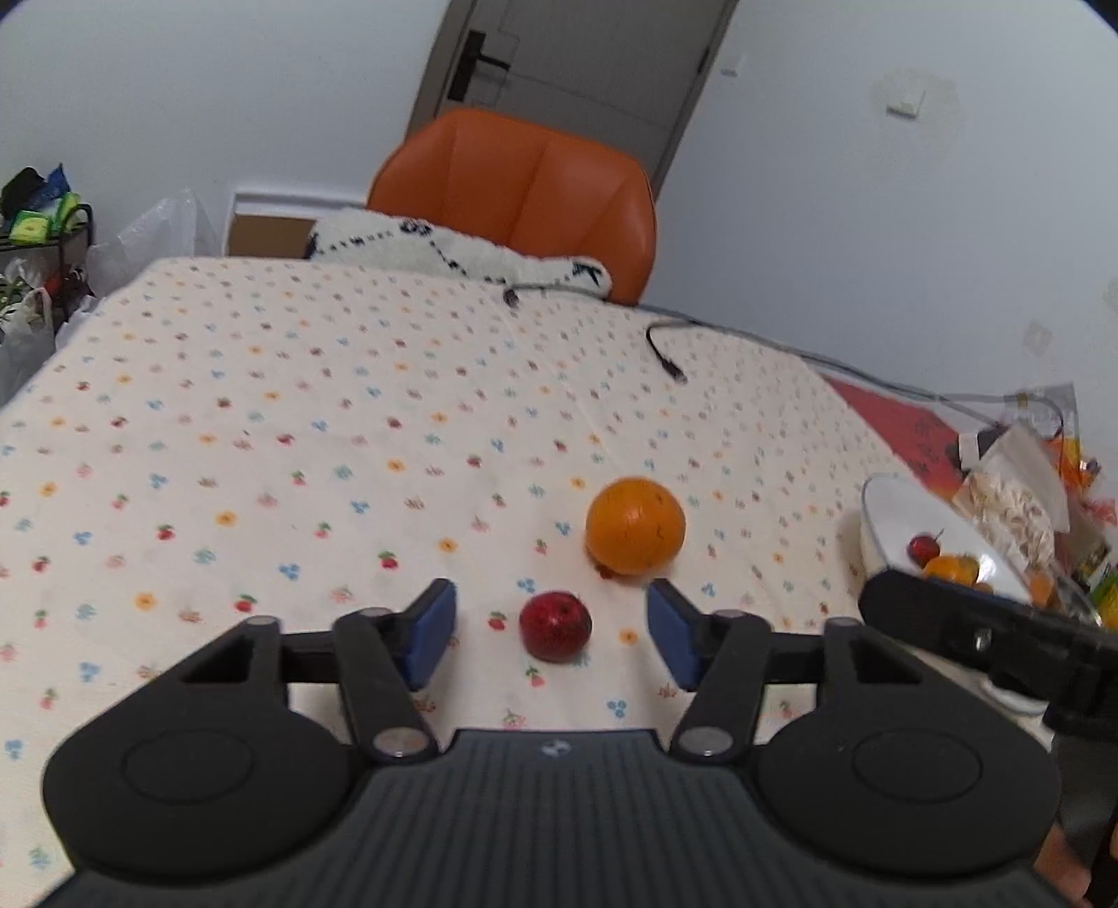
| nearest pick (the bowl, the small red fruit) | the small red fruit |
| the small red fruit near (555,625) to the orange chair near (517,188) dist | 827 millimetres |
| the small red fruit - width | 25 millimetres |
| distance from camera to the orange chair | 798 millimetres |
